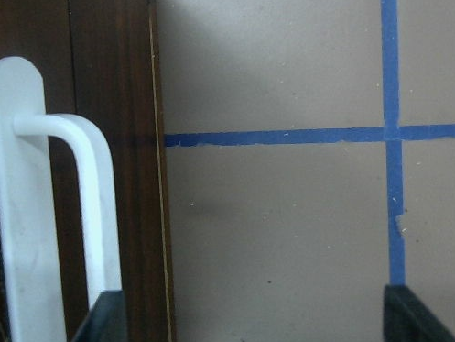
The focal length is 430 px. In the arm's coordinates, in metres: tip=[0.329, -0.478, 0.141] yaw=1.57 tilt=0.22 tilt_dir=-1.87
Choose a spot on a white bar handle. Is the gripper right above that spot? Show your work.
White bar handle: pixel (25, 225)
Going straight down, the gripper lands at: (281, 216)
Error right in the picture ≈ -0.079 m
Error up in the picture ≈ 0.030 m (measured parallel to the ground, though from here the point appears below the landing spot)
Picture right, in the arm's axes = (cos(yaw), sin(yaw)) = (cos(1.57), sin(1.57)) = (0.001, 1.000)
Picture up, in the arm's axes = (-sin(yaw), cos(yaw)) = (-1.000, 0.001)
Move = error right · picture right + error up · picture up = -0.079 · (0.001, 1.000) + 0.030 · (-1.000, 0.001) = (-0.030, -0.079) m
New position = tip + move = (0.329, -0.478) + (-0.030, -0.079) = (0.299, -0.557) m
Length of the move = √((-0.030)² + (-0.079)²) = 0.085 m
Lined up (within 0.02 m)? 0.085 ≥ 0.02, so no
